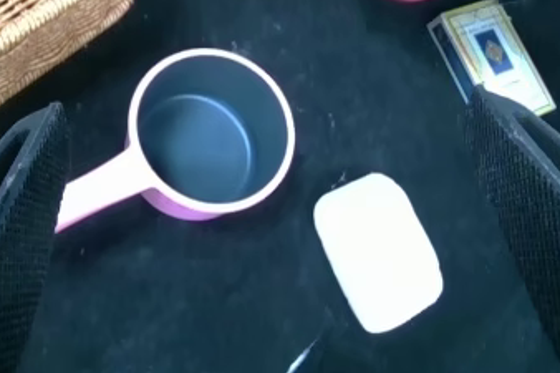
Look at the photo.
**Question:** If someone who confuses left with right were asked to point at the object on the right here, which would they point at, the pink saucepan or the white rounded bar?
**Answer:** the pink saucepan

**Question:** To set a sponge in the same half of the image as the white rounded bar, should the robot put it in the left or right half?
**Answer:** right

